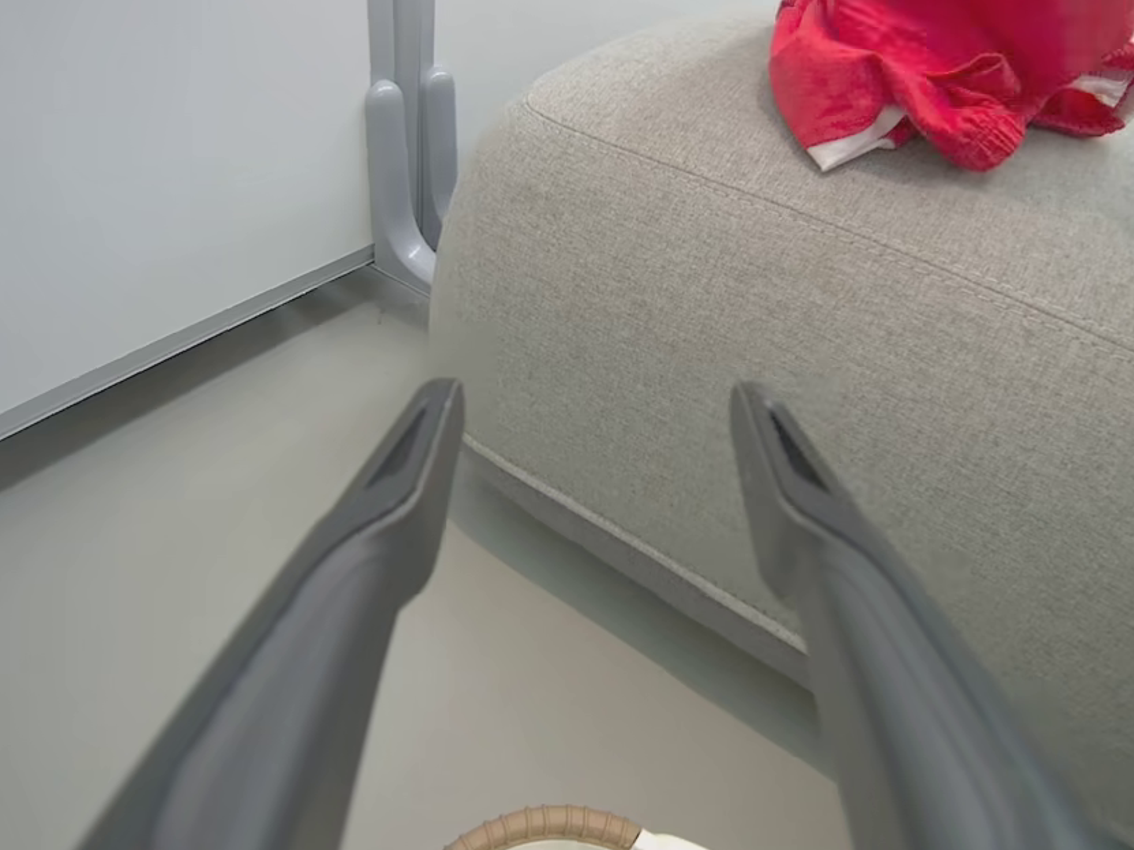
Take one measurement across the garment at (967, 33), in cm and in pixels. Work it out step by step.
Real size ≈ 15.2 cm
Edges: (775, 33), (1131, 33)
Size in the image = 1131 - 775 = 356 px
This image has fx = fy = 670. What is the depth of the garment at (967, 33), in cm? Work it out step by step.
Depth = focal length × real size / size in the image = 670 × 15.2 / 356 = 28.6 cm
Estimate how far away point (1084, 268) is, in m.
0.26
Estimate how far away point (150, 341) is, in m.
0.51
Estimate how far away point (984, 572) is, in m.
0.28
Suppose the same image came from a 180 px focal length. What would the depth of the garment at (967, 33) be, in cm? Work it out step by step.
Depth = focal length × real size / size in the image = 180 × 15.2 / 356 = 7.7 cm
